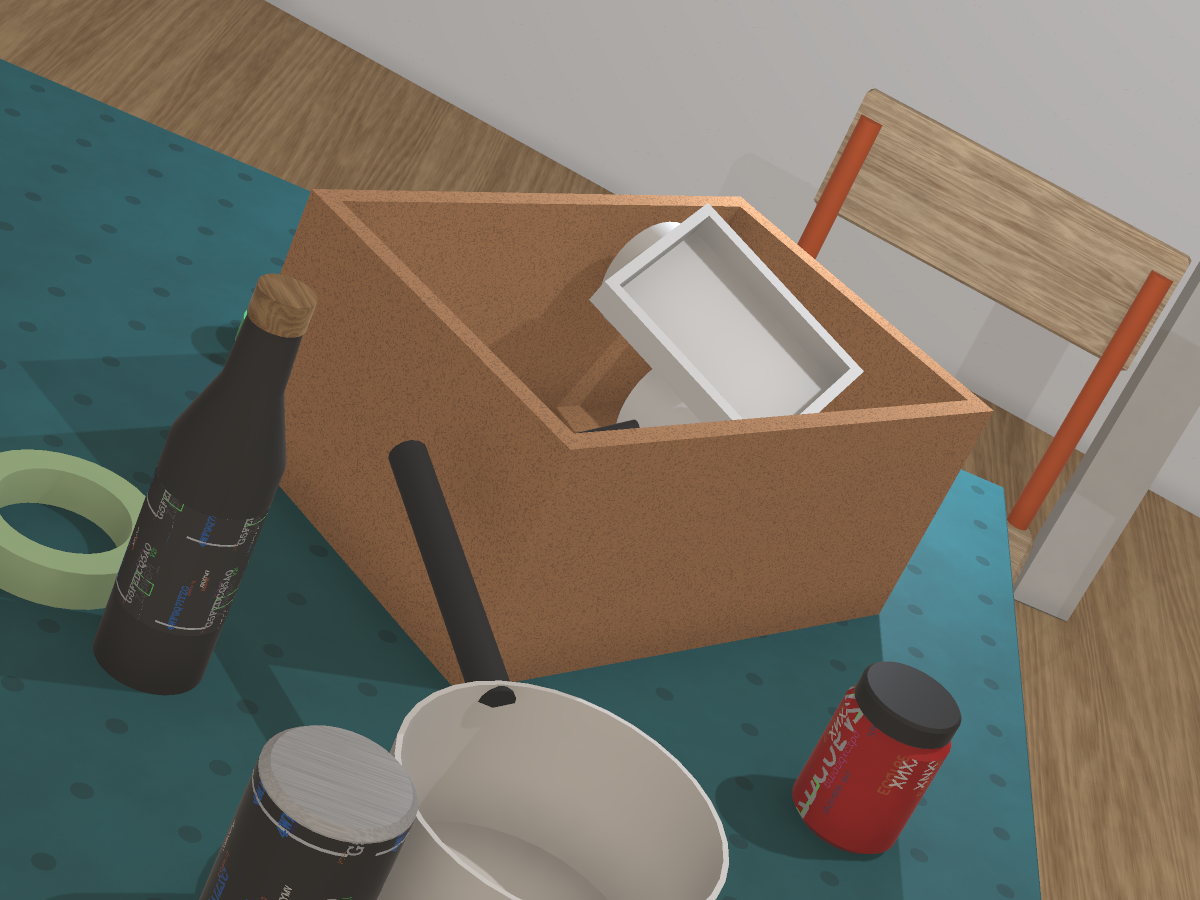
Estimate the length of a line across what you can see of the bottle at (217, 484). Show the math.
True size: about 5.9 cm
Endpoints: (158, 462), (270, 505)
Size in the image = sqrt((270 - 158)^2 + (505 - 462)^2) = 120 px
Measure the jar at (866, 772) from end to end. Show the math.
True size: about 11.1 cm
Endpoints: (825, 841), (926, 674)
Size in the image = sqrt((926 - 825)^2 + (841 - 674)^2) = 195 px
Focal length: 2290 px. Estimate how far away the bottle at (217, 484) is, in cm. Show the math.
Distance from the camera = focal length * true size / size in the image = 2290 * 5.9 / 120 = 112.6 cm
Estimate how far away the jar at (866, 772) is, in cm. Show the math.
Distance from the camera = focal length * true size / size in the image = 2290 * 11.1 / 195 = 130.4 cm
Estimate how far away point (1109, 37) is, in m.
3.985
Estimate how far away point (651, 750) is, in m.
1.150
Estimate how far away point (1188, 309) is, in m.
3.391
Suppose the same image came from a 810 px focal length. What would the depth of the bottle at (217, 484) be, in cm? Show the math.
Distance from the camera = focal length * true size / size in the image = 810 * 5.9 / 120 = 39.8 cm
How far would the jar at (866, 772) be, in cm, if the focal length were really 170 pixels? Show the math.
Distance from the camera = focal length * true size / size in the image = 170 * 11.1 / 195 = 9.7 cm
